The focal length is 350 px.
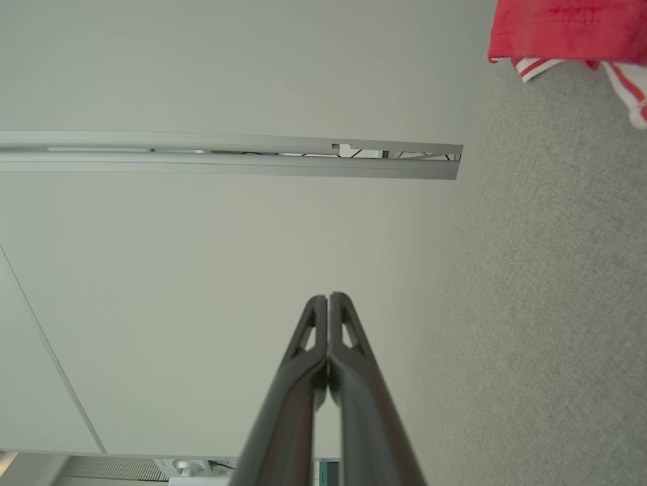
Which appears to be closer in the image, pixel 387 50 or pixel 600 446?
pixel 600 446

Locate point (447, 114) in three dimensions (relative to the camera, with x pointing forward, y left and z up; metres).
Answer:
(0.587, -0.211, 0.218)

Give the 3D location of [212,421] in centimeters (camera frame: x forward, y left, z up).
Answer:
(93.9, 30.4, -49.0)

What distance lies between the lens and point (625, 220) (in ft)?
0.498

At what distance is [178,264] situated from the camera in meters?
0.704

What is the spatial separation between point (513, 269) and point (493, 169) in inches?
3.61

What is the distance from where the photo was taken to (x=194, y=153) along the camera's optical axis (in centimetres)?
60.5

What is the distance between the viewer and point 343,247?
2.261 ft

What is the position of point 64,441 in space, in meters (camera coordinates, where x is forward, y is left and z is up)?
(0.976, 0.755, -0.578)

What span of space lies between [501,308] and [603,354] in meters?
0.103

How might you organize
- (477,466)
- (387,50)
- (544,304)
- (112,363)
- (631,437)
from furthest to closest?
(112,363), (387,50), (477,466), (544,304), (631,437)

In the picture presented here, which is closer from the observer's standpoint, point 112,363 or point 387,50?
point 387,50

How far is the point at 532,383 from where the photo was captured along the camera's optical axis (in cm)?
21.8

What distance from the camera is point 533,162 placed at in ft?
0.748

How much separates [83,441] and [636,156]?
1324 millimetres

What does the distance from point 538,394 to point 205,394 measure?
0.859 m

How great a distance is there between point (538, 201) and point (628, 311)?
91mm

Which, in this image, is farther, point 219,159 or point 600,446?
point 219,159

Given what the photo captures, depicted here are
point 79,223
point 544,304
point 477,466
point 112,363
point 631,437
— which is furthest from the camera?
point 112,363

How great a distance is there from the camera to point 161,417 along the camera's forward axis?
0.932 metres

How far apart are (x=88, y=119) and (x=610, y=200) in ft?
2.313

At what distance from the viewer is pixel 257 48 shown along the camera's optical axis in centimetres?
53.7

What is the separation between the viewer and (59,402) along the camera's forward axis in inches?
35.16
